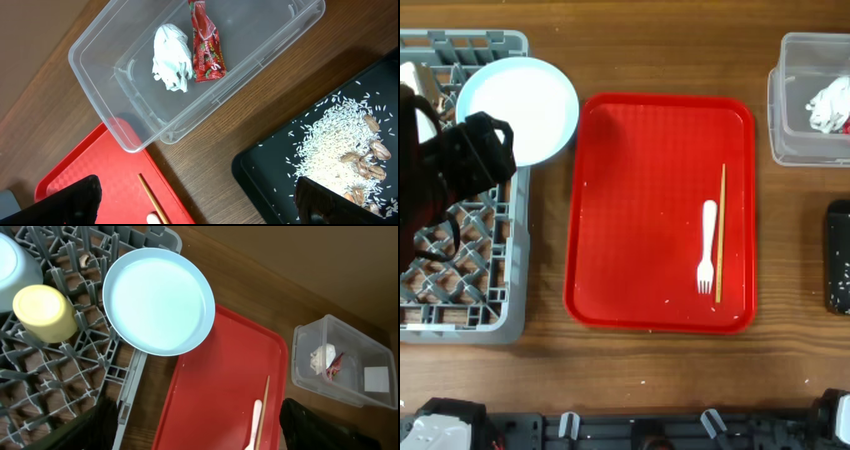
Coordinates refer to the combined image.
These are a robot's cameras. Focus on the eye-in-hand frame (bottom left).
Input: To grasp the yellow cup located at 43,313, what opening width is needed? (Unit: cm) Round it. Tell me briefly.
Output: Somewhere near 6 centimetres.
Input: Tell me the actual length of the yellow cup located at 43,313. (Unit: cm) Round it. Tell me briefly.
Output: My estimate is 9 centimetres.
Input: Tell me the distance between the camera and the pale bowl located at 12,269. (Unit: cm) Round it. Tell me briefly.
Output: 27 centimetres from the camera.
